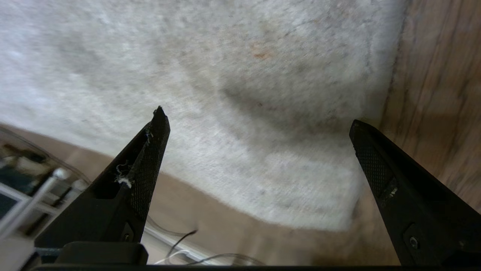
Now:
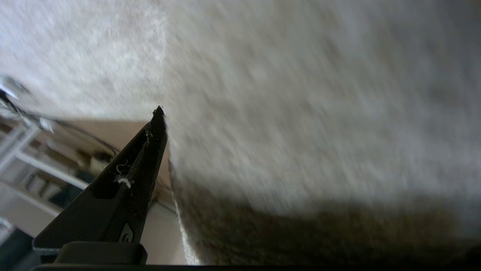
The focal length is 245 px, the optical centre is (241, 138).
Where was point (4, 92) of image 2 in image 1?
out of view
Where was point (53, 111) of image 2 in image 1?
out of view
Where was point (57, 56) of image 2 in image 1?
out of view
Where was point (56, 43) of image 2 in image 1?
out of view
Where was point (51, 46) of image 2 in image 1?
out of view
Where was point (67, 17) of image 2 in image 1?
out of view
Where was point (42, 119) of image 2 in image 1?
out of view
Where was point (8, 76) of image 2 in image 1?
out of view
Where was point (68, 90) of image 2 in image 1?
out of view
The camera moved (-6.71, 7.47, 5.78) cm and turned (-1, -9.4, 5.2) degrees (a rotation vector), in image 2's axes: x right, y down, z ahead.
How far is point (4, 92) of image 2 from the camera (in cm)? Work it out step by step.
Same point in image 1: out of view, so can't triangulate
Depth ≈ 67.8 cm
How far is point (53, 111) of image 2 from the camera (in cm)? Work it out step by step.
Same point in image 1: out of view, so can't triangulate
Depth ≈ 78.8 cm
